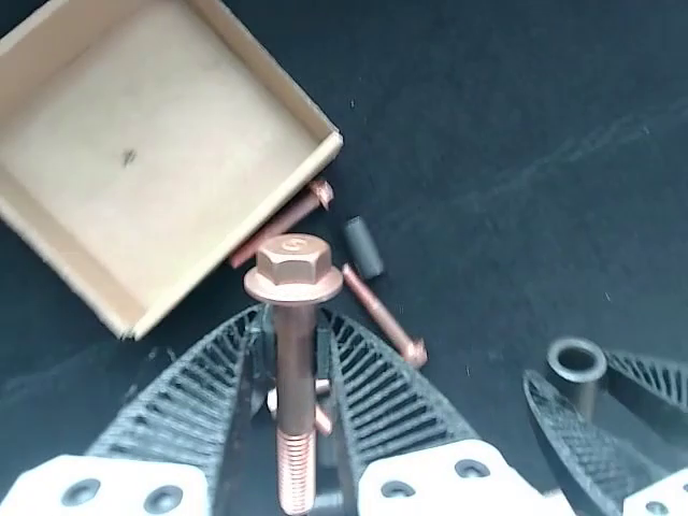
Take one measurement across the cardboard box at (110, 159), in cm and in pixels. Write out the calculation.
True size ≈ 16.4 cm
Opposite edges: (24, 239), (250, 33)
Size in the image = sqrt((250 - 24)^2 + (239 - 33)^2) = 306 px
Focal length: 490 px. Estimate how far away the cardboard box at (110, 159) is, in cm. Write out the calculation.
Distance = focal length * true size / size in the image = 490 * 16.4 / 306 = 26.3 cm
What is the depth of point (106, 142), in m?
0.271
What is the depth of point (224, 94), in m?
0.282
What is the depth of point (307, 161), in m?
0.259
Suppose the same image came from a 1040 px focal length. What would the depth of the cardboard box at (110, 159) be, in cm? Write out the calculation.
Distance = focal length * true size / size in the image = 1040 * 16.4 / 306 = 55.7 cm
